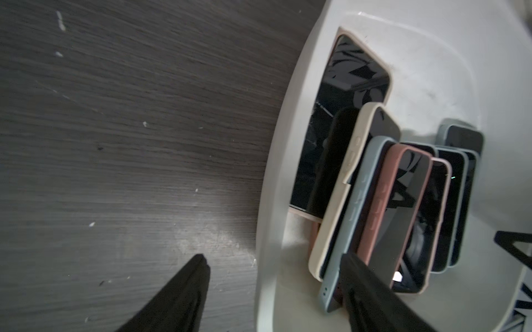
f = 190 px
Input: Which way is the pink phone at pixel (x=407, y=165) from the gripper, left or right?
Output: It's right for the pink phone at pixel (x=407, y=165).
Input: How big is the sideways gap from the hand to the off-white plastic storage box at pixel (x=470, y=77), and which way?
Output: Close to 9.4 inches right.
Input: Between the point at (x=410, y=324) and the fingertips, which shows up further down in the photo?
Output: The point at (x=410, y=324) is further down in the photo.
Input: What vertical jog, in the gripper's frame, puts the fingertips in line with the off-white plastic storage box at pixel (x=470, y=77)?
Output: Move the gripper 2.8 inches up.
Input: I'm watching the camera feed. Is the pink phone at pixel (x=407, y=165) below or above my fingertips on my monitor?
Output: In the picture, the pink phone at pixel (x=407, y=165) is above the fingertips.
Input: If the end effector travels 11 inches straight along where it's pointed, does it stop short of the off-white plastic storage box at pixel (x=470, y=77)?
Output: nope
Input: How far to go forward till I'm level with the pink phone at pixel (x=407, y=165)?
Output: 3.1 inches along the approach axis.
